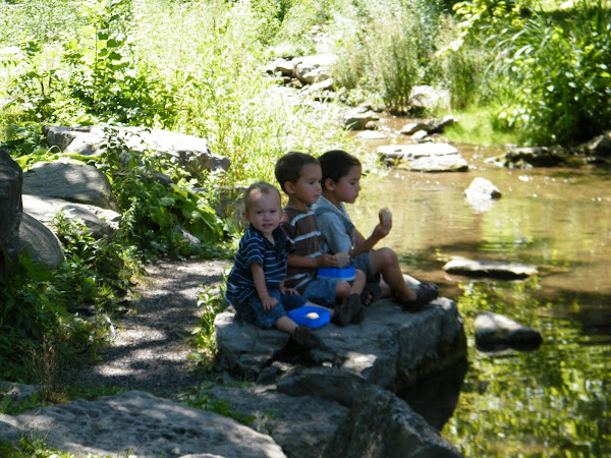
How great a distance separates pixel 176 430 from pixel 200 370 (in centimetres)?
112

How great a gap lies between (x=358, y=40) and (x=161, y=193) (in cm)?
1193

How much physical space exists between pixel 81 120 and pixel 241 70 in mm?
2487

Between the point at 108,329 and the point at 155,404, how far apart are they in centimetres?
149

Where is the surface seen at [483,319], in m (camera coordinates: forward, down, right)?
(5.24, 0.62, 1.23)

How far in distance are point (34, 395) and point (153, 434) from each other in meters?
0.58

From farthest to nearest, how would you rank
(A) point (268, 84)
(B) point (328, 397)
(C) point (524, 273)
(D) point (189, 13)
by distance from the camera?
(D) point (189, 13) > (A) point (268, 84) > (C) point (524, 273) > (B) point (328, 397)

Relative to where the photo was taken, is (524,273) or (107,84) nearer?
(524,273)

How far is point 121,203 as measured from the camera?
6410 mm

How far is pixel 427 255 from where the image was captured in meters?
7.27

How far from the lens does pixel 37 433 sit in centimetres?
274

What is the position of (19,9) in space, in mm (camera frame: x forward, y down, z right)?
(13391, -3881, -5052)

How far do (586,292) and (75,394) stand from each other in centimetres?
420

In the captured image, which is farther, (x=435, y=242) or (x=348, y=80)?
(x=348, y=80)

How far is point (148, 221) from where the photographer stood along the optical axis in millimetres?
6391

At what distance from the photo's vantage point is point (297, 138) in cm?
801

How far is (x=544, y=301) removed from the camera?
19.2 ft

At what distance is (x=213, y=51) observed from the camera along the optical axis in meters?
9.48

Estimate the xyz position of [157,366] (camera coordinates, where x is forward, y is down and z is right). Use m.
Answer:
(4.23, 0.77, -0.83)

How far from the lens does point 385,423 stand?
8.70ft

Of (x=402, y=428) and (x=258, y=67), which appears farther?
(x=258, y=67)

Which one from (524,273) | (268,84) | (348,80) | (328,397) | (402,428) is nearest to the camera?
(402,428)

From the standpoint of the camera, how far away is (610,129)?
12.4 metres
